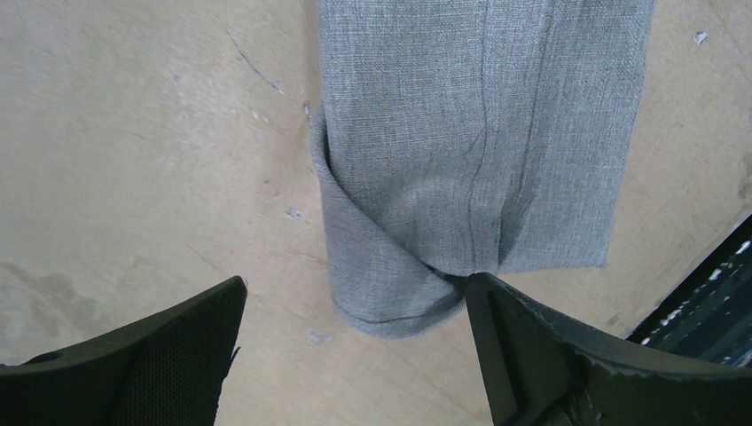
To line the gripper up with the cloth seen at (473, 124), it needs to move 2.0 in right.
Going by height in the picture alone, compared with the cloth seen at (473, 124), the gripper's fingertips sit lower.
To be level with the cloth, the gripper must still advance 2.6 in.
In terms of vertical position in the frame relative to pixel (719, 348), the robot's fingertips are further up.
